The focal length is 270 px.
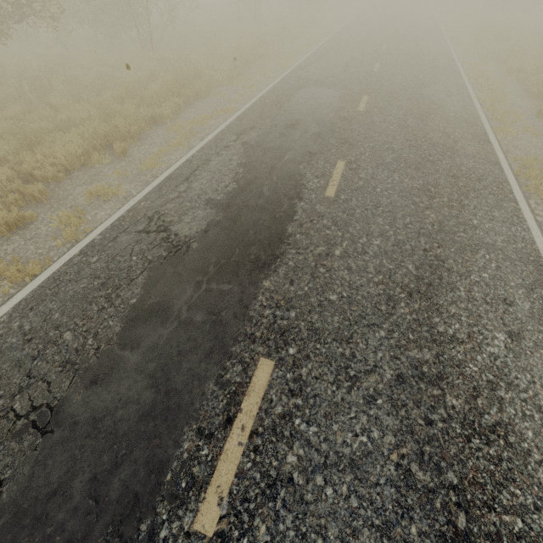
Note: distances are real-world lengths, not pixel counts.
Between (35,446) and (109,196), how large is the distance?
4.71 metres

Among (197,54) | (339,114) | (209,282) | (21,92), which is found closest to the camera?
(209,282)

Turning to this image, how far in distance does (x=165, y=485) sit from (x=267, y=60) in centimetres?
1701

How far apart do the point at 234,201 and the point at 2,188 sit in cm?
489

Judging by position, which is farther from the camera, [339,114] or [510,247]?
[339,114]

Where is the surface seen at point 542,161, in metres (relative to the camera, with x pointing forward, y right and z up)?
(6.52, 6.51, 2.64)

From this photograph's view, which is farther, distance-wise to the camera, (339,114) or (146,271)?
(339,114)

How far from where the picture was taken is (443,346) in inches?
127

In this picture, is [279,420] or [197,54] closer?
[279,420]

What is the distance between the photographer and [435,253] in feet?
14.0

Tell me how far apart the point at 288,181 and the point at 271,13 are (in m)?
28.8

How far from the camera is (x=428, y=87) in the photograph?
10.1 metres

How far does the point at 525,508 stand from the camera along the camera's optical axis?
2.29 metres

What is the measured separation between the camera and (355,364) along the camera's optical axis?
3055 millimetres

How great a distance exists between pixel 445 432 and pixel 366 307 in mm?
1497

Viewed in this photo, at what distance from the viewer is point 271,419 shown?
8.77 feet

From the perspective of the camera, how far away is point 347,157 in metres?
6.32

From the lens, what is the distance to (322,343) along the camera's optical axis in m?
3.22

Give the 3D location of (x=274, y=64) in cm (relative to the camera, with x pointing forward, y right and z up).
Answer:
(1340, 15, 1020)

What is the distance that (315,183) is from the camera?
5.57 meters

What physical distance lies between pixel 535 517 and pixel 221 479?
264 cm

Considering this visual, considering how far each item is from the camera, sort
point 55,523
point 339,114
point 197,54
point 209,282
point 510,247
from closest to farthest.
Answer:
point 55,523 < point 209,282 < point 510,247 < point 339,114 < point 197,54

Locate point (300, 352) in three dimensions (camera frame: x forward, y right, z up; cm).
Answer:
(314, 34, -94)
